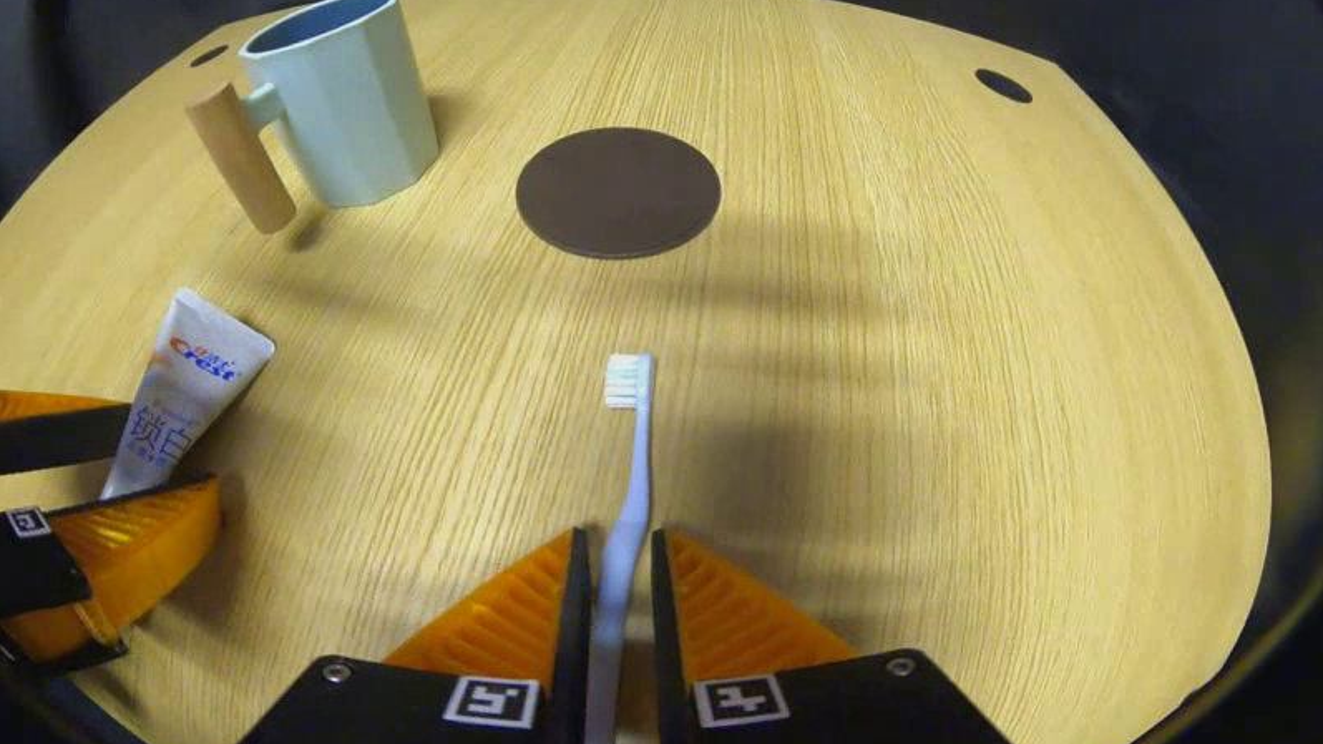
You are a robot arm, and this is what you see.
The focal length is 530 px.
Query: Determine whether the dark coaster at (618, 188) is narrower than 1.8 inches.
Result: no
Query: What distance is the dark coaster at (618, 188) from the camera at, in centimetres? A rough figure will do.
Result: 24 centimetres
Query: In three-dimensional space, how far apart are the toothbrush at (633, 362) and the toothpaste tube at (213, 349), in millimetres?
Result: 162 millimetres
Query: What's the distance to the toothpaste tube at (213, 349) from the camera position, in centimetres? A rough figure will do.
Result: 16 centimetres
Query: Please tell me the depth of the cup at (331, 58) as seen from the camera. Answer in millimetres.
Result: 171 millimetres
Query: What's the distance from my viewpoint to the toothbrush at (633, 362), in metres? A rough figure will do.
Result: 0.18 metres
